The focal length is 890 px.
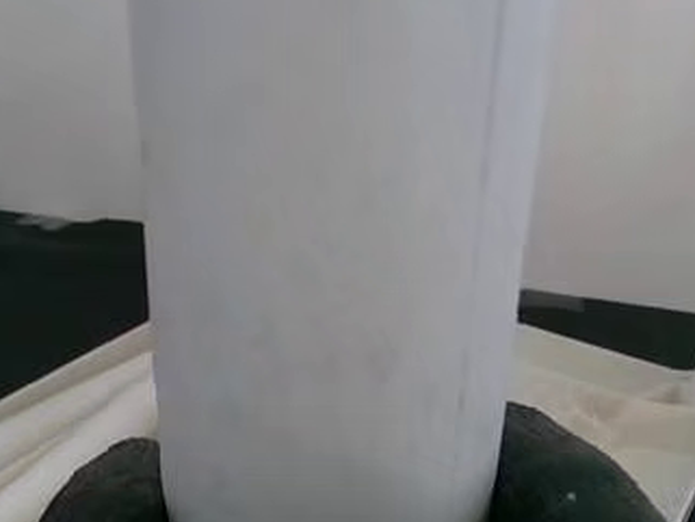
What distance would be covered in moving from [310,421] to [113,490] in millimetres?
21

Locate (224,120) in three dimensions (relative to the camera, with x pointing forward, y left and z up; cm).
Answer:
(6.4, 0.9, 1.0)

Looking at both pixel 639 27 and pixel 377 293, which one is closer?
pixel 377 293

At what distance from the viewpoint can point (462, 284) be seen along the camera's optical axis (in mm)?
68

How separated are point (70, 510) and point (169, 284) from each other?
0.87 inches

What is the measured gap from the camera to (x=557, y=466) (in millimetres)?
76

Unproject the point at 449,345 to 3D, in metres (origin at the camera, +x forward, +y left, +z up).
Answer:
(0.068, -0.008, -0.006)

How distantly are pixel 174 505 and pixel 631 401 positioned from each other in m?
0.460

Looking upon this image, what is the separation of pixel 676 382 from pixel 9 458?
0.364m

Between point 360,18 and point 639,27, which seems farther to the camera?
point 639,27

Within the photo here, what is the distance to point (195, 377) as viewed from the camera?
0.227ft

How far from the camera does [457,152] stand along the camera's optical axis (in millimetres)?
66

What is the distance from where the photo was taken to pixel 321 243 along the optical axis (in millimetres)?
64

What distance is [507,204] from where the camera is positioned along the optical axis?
0.229 ft

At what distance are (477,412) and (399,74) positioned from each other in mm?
27

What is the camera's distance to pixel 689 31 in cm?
59.6

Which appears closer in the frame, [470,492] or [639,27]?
[470,492]

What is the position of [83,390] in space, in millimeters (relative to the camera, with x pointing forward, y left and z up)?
(489, 149, -73)

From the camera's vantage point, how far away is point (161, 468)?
7.7 centimetres

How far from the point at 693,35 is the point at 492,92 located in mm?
583

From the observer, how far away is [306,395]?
66mm
